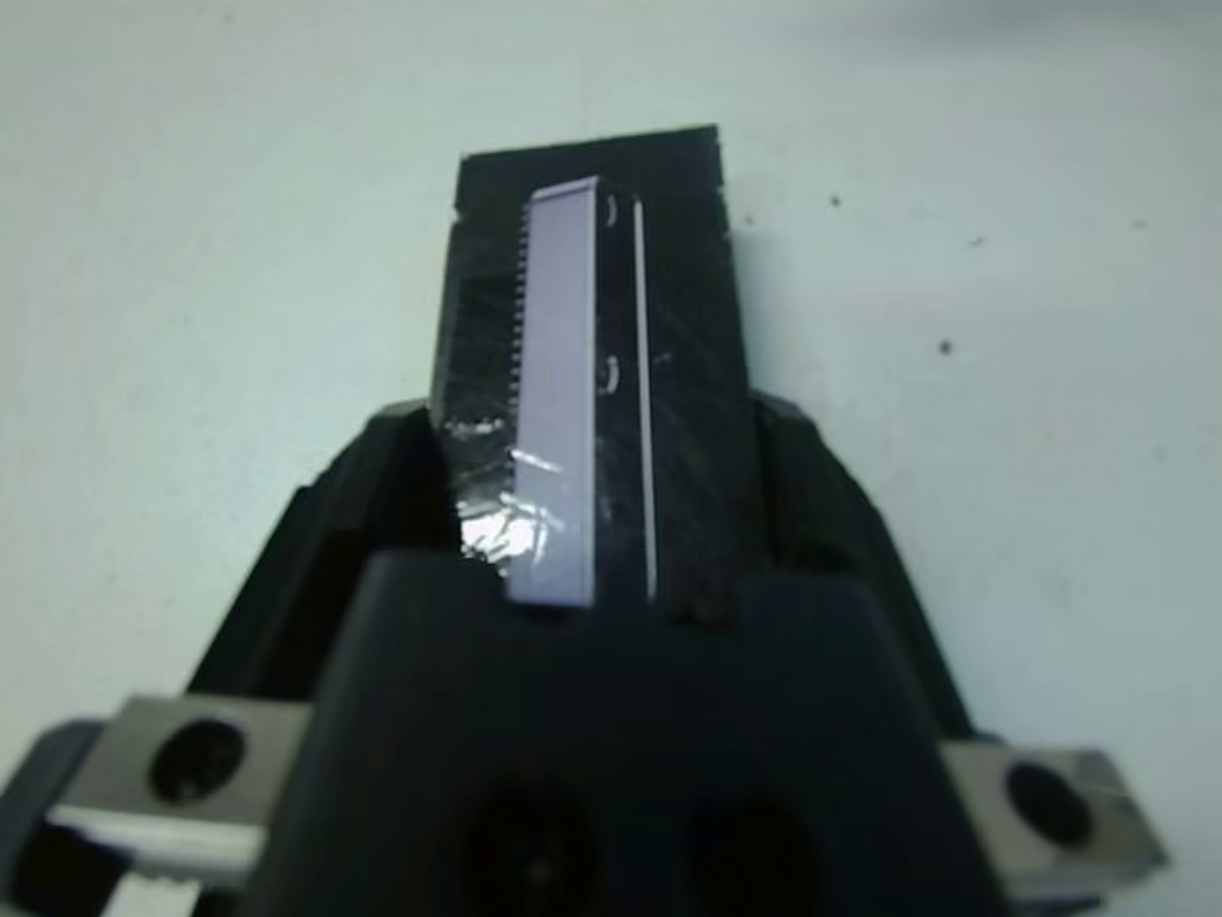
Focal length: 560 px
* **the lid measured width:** 53 mm.
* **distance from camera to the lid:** 95 mm.
